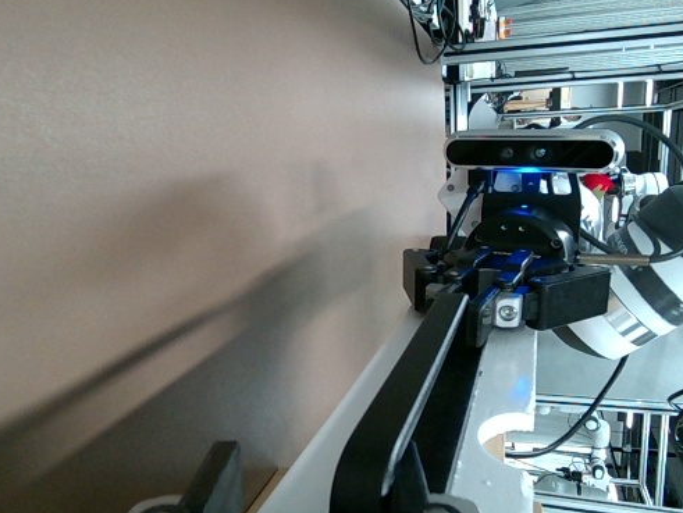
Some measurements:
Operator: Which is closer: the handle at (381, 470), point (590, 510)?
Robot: handle at (381, 470)
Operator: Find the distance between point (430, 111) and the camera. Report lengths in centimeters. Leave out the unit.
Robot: 116.8
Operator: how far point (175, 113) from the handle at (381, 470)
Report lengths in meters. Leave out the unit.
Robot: 0.247
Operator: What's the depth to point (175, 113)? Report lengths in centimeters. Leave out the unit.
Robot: 30.8
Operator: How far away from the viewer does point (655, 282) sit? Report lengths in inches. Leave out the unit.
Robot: 16.7
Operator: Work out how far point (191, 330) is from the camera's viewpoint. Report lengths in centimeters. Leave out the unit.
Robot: 32.5
